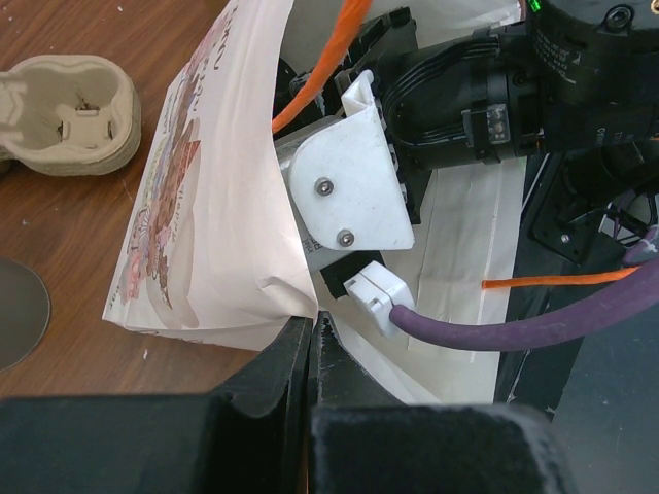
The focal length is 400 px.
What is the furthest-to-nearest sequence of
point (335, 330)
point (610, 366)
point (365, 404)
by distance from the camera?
1. point (610, 366)
2. point (335, 330)
3. point (365, 404)

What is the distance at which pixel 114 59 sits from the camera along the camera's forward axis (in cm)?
43.5

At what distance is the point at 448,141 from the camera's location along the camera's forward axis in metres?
0.18

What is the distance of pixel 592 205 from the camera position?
0.45 meters

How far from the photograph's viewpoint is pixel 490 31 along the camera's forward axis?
6.52 inches

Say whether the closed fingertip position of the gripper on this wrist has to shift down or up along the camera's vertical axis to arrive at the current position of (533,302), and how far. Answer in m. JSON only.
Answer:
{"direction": "down", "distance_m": 0.032}

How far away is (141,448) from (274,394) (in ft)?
0.15

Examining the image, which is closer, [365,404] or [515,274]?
[365,404]

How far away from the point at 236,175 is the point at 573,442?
43.2 centimetres

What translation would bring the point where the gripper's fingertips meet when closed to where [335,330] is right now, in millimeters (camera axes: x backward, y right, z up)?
(27, 8, 0)

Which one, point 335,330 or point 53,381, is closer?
point 335,330

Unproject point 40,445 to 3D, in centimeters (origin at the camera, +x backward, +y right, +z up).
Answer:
(-3.1, -2.3, -1.5)

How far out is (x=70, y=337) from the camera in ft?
1.19

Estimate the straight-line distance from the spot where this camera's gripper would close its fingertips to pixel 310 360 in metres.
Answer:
0.05

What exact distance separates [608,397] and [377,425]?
0.49 m

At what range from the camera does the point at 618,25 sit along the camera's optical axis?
4.60 inches

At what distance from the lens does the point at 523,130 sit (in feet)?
0.55

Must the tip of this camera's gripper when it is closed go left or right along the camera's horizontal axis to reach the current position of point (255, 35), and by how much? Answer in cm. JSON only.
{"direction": "left", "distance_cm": 2.2}

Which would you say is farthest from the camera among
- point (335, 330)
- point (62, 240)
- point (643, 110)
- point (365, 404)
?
point (62, 240)

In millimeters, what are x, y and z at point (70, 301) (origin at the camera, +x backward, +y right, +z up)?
(-370, -248, -47)

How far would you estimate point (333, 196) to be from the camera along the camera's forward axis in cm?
13.6

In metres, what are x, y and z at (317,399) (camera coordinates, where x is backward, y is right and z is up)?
(-0.072, -0.003, -0.027)

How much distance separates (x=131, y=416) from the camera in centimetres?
3.3

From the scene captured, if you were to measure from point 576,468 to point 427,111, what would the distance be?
1.323ft

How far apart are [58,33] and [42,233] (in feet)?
0.74

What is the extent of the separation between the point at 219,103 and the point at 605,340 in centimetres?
46.1

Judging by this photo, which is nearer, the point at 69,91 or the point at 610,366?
the point at 69,91
